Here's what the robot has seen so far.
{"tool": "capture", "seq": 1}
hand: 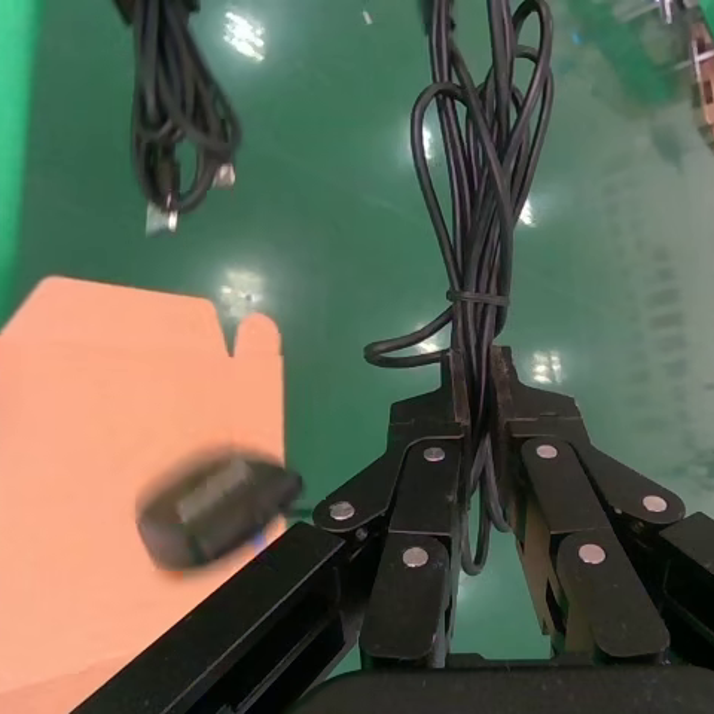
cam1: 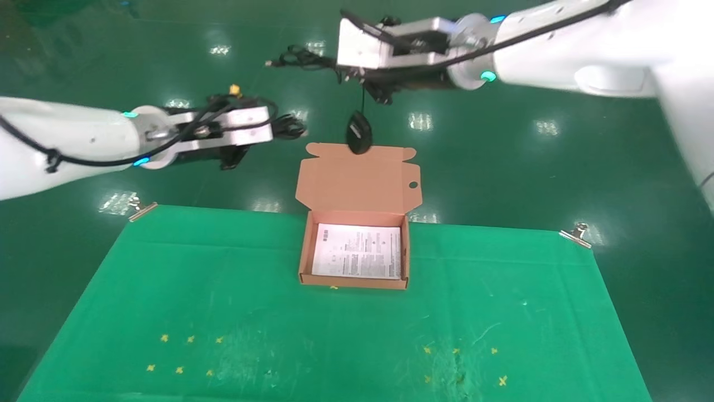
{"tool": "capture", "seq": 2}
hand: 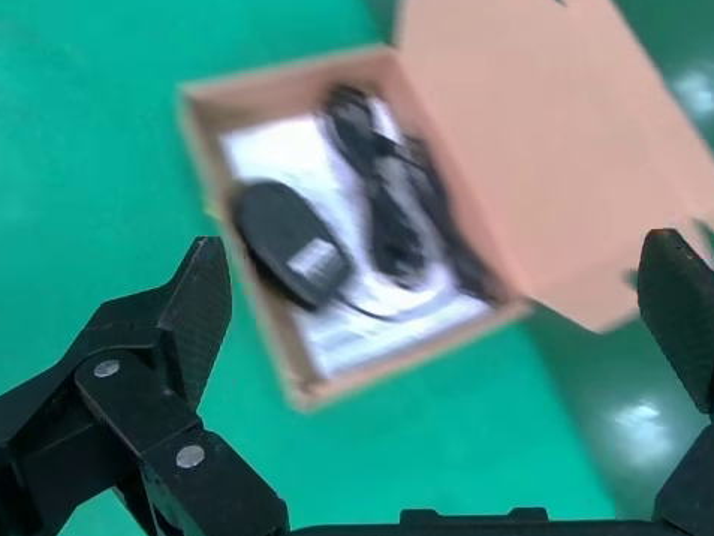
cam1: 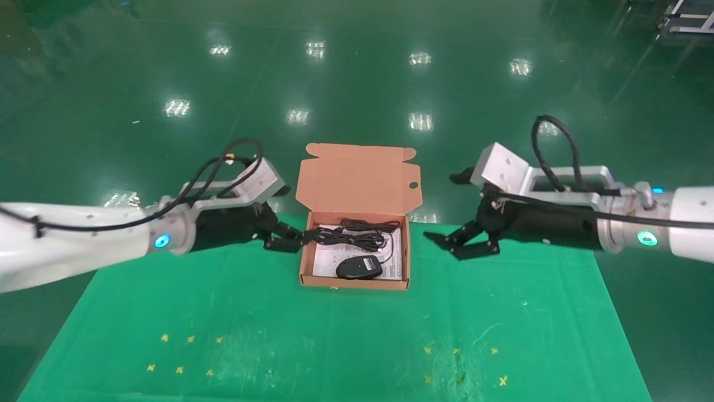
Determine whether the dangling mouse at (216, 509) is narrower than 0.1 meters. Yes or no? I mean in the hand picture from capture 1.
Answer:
yes
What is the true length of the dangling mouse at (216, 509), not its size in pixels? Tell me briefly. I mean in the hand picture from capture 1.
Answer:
It's 0.143 meters long.
